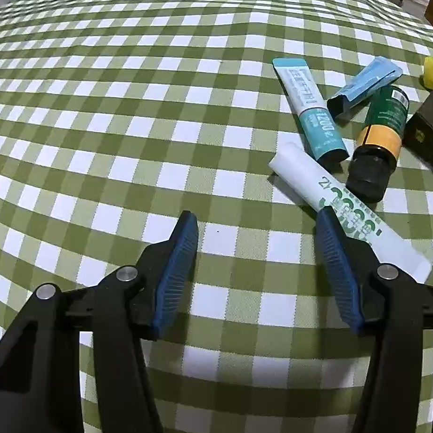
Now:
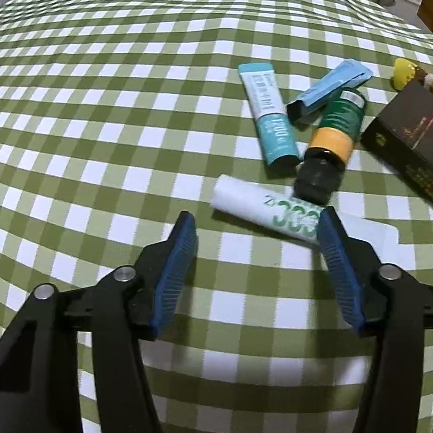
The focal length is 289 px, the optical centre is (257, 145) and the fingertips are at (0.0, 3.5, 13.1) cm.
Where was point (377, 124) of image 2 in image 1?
[417, 121]
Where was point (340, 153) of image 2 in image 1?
[392, 150]
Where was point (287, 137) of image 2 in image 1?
[333, 131]
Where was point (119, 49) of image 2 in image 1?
[144, 41]
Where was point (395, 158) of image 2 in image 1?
[432, 154]
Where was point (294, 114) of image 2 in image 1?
[335, 109]
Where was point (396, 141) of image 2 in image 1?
out of view
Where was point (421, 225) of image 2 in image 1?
out of view
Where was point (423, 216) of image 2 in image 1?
out of view
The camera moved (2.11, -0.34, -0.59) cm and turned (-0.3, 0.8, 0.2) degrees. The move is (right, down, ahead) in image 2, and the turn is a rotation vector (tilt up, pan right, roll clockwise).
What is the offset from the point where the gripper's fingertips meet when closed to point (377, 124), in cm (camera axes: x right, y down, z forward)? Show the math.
Match in image 1: (417, 121)
Lens distortion: too large to triangulate
Estimated depth ≈ 15.3 cm
Right of the camera ≈ 6.8 cm
Down from the camera ≈ -1.2 cm
From the fingertips = (right, down, depth) - fingertips = (6.8, -1.2, 15.3) - (0.0, 3.5, 13.1) = (6.8, -4.7, 2.2) cm
Is that point where the fingertips would close? no
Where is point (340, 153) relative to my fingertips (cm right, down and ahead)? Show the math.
Match in image 1: (392, 150)
Lens distortion: too large to triangulate
Estimated depth ≈ 13.9 cm
Right of the camera = (x - centre x) * depth / focal length = (340 - 257) * 13.9 / 289 = 4.0 cm
Down from the camera = (y - centre y) * depth / focal length = (153 - 145) * 13.9 / 289 = 0.4 cm
From the fingertips = (right, down, depth) - fingertips = (4.0, 0.4, 13.9) - (0.0, 3.5, 13.1) = (4.0, -3.1, 0.8) cm
Is that point where the fingertips would close? no
